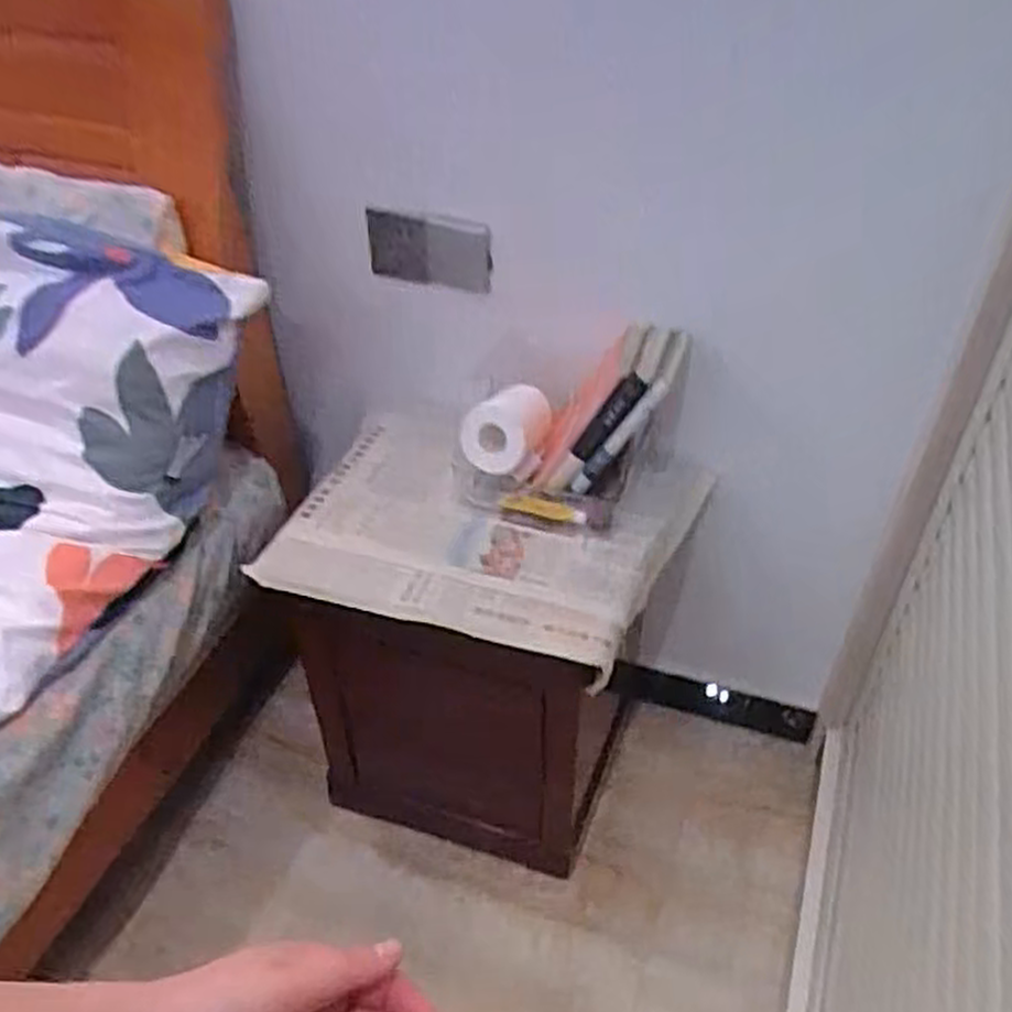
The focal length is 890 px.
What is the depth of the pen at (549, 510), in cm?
115.1
